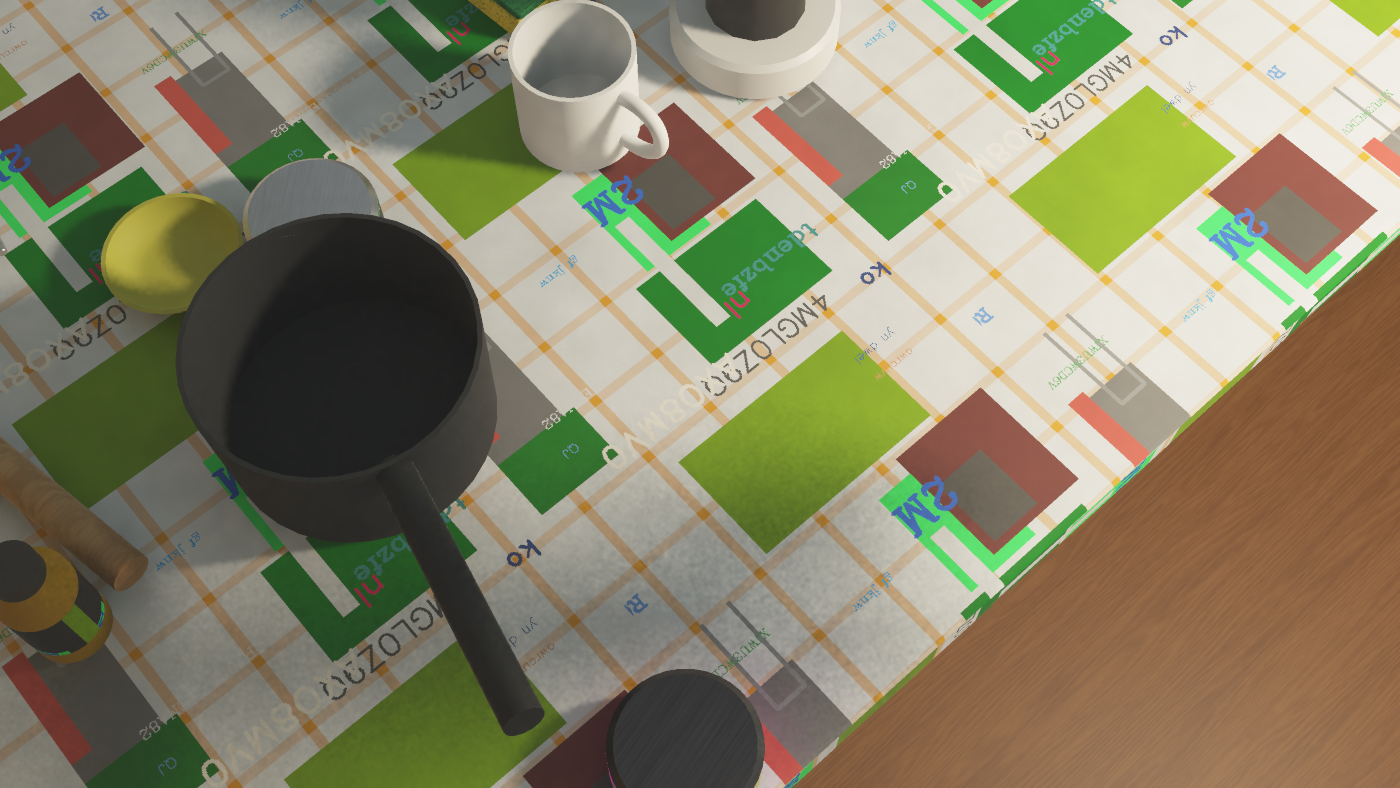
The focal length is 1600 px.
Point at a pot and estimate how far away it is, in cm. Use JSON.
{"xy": [351, 392], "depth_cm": 97.5}
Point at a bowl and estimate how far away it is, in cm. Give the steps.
Pixel: (167, 251)
Edge pixels: (122, 301), (209, 198)
Size in pixels = √((209 − 122)² + (301 − 198)²) = 135 px
Actual size ≈ 8.6 cm
Depth = focal length × actual size / size in pixels = 1600 × 8.6 / 135 = 101.9 cm
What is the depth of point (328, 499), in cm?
87.3
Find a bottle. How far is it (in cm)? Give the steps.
Pixel: (51, 603)
Edge pixels: (18, 635), (73, 567)
Size in pixels = √((73 − 18)² + (635 − 567)²) = 87 px
Actual size ≈ 4.5 cm
Depth = focal length × actual size / size in pixels = 1600 × 4.5 / 87 = 82.8 cm
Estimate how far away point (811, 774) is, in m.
1.623
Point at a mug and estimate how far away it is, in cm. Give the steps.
Pixel: (576, 67)
Edge pixels: (515, 97), (637, 74)
Size in pixels = √((637 − 515)² + (97 − 74)²) = 124 px
Actual size ≈ 7.8 cm
Depth = focal length × actual size / size in pixels = 1600 × 7.8 / 124 = 100.6 cm
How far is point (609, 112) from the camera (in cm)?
100.6
